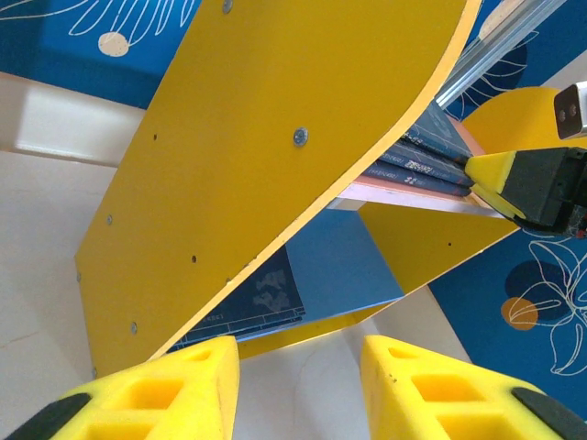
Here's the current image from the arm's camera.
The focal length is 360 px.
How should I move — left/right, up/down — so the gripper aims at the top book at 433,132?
The move is 9.8 cm to the right and 1.6 cm up.

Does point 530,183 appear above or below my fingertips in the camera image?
Point 530,183 appears above the fingertips in the camera image.

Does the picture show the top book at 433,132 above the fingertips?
Yes.

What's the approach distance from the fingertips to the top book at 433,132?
19.4 cm or so.

